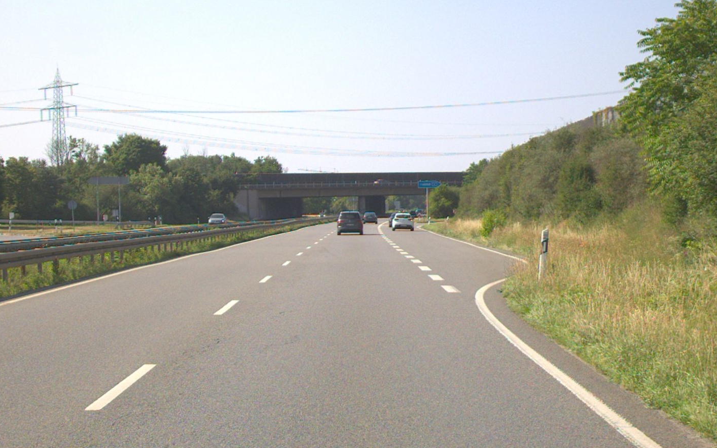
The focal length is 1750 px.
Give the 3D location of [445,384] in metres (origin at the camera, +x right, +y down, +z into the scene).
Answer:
(0.77, 1.40, 15.41)

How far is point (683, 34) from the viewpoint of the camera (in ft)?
146

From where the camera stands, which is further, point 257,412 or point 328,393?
point 328,393

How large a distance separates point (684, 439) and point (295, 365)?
6.08 m

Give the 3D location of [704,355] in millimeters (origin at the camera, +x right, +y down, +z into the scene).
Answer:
(3071, 1157, 15482)

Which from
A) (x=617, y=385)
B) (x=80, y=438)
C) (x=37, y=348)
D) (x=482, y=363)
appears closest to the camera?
(x=80, y=438)

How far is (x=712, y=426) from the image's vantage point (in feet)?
39.1

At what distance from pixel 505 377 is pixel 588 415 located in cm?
292

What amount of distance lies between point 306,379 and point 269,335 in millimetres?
5329

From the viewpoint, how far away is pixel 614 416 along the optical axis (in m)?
13.0

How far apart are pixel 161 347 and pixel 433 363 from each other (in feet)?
10.8

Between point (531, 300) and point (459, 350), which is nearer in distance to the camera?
point (459, 350)

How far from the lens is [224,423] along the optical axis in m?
12.4

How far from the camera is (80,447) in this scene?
11119mm

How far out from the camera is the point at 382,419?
42.4ft

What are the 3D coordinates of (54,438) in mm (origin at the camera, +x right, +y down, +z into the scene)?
(-2038, 1430, 11704)

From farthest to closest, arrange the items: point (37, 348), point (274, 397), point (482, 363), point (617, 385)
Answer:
point (37, 348) → point (482, 363) → point (617, 385) → point (274, 397)

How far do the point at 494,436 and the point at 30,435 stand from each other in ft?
10.3

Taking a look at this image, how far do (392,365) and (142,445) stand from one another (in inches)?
243

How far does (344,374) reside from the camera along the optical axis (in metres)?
16.2

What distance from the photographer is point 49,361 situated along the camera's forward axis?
17.3 metres

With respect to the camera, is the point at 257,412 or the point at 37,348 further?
the point at 37,348

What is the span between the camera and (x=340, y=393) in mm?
14676
